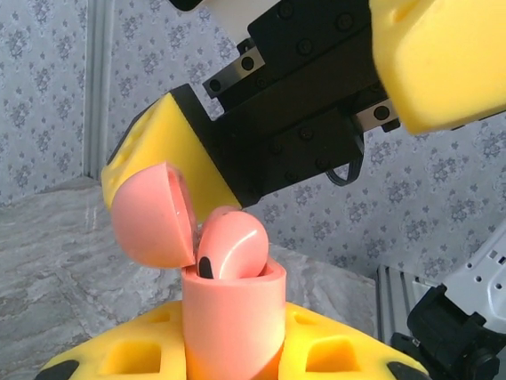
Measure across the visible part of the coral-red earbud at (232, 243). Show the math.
Actual size ≈ 1.4 cm
Opposite edges: (199, 243), (268, 243)
Size in the image = 268 − 199 = 69 px
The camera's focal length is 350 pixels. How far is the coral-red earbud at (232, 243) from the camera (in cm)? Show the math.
Distance = focal length × actual size ÷ size in the image = 350 × 1.4 ÷ 69 = 7.1 cm
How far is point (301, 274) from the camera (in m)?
0.65
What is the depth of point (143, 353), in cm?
6.8
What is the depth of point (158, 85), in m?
0.72
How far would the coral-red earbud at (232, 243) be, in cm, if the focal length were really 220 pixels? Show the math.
Distance = focal length × actual size ÷ size in the image = 220 × 1.4 ÷ 69 = 4.5 cm
